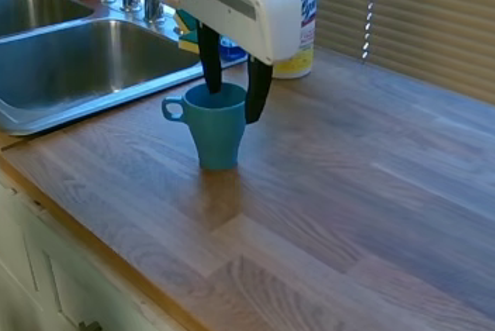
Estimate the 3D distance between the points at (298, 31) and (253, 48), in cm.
5.0
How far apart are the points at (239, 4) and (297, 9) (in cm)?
6.6
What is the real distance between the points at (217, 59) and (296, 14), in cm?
17.0
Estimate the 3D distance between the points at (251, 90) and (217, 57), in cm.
9.3
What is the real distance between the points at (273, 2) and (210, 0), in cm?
11.7
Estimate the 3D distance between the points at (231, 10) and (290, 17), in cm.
7.7
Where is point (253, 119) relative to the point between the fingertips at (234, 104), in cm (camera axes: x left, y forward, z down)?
-2.3, -3.8, 2.0
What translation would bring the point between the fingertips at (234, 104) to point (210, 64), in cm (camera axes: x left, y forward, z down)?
2.9, -0.1, -5.0
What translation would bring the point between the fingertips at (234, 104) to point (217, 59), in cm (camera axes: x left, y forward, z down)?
2.1, 0.2, -5.6
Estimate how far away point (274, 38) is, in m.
0.531
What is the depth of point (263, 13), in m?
0.519
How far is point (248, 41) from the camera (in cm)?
56.8
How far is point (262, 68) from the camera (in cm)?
59.2
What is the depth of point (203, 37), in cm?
66.7
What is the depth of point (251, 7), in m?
0.549
